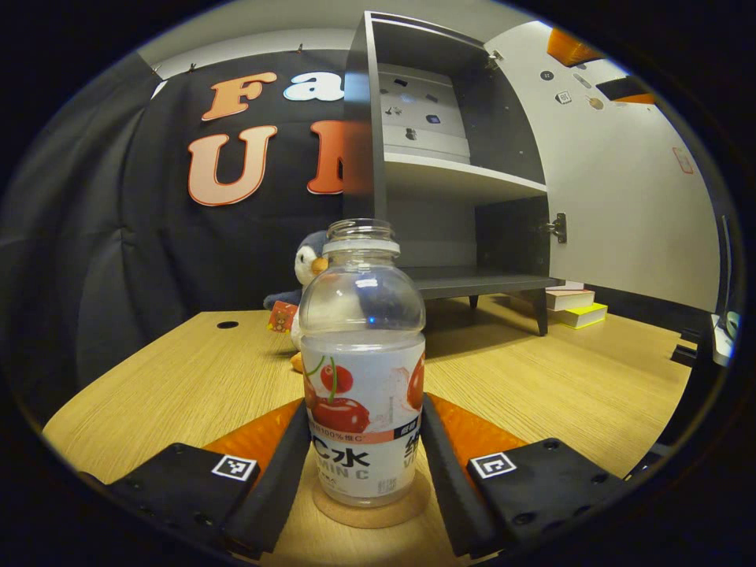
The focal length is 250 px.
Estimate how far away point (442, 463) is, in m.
0.072
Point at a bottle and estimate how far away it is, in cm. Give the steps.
Location: (361, 313)
Edges: (303, 363), (424, 363)
Size in pixels = 424 - 303 = 121 px
True size ≈ 5.4 cm
Depth = focal length × true size / size in pixels = 250 × 5.4 / 121 = 11.2 cm
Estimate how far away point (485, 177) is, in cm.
32.2
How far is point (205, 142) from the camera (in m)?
0.582
